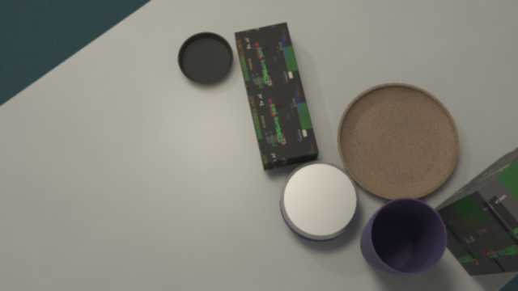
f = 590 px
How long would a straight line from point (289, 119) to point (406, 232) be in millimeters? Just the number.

180

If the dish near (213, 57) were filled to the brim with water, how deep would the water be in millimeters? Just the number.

8

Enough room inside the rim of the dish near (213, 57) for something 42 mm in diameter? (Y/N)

Y

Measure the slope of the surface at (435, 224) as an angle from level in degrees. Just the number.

88

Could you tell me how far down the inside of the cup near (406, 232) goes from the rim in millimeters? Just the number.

101

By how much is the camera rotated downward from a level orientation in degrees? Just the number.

76

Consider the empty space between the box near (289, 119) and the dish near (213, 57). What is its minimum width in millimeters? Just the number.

6

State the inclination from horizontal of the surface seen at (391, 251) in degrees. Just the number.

0

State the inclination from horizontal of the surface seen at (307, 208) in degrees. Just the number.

0

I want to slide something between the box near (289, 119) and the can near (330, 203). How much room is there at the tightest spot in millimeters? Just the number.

7

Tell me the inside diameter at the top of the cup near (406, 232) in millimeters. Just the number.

69

